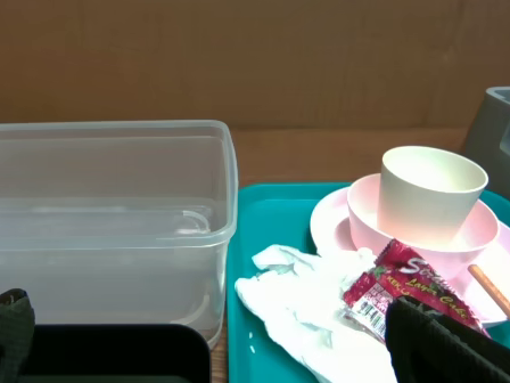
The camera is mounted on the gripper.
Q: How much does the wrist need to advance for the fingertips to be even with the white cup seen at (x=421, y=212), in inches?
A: Roughly 6.8 in
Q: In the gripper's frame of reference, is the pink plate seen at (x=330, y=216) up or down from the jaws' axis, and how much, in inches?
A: 5.1 in down
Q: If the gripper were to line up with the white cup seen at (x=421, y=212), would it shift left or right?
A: Right
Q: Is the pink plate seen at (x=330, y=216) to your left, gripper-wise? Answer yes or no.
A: No
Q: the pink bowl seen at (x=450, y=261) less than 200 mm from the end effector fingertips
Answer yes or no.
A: No
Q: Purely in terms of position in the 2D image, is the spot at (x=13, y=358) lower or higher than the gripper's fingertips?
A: Lower
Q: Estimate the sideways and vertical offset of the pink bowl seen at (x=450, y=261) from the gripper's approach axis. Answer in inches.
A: 7.1 in right, 4.1 in down
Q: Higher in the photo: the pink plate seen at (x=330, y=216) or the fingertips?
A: The pink plate seen at (x=330, y=216)
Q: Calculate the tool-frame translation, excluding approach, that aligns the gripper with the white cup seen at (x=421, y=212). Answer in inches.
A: 6.3 in right, 3.0 in down
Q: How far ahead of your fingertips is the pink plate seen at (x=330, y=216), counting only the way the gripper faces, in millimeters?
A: Roughly 254 mm
